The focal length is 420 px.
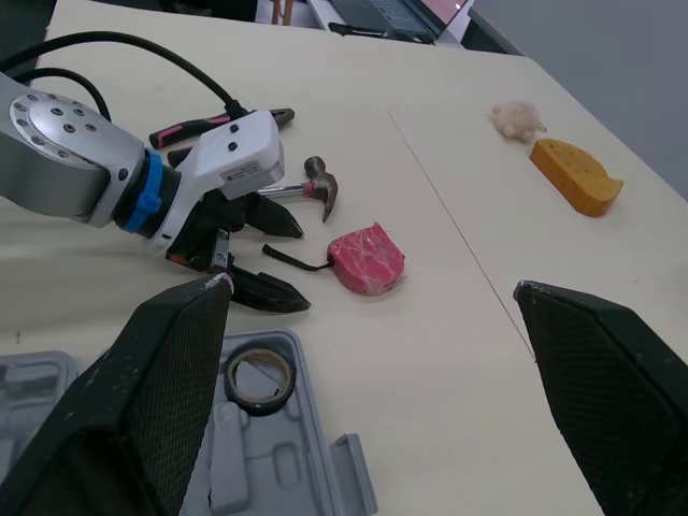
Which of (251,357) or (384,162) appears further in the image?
(384,162)

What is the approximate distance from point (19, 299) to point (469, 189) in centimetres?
41.2

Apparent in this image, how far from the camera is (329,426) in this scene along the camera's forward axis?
26.0 centimetres

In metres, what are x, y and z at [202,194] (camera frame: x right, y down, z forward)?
(-0.089, -0.042, 0.258)

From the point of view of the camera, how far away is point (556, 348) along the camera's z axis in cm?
8.6

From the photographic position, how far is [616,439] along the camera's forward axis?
0.07 meters

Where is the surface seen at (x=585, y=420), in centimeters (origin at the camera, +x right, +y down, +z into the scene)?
(4.4, 2.9, 7.6)

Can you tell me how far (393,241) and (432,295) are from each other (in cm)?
6.2

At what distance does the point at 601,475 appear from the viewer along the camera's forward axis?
7.2 centimetres

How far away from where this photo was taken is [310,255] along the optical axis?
1.141ft

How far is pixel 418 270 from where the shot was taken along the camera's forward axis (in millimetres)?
365

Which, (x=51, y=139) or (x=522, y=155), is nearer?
(x=51, y=139)

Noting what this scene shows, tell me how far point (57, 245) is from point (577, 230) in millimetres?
500

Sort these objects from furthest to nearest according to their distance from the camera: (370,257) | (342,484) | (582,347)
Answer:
(370,257) > (342,484) > (582,347)

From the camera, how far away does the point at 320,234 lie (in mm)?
366

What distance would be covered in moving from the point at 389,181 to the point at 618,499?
389 millimetres

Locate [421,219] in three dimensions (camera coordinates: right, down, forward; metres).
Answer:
(0.074, -0.041, 0.409)

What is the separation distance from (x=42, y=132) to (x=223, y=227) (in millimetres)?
111

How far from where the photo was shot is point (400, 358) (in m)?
0.31

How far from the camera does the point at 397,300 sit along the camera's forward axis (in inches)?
13.35

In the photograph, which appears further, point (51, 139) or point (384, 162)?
point (384, 162)

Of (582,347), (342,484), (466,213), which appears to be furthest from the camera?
(466,213)

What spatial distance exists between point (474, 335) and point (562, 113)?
1.653ft
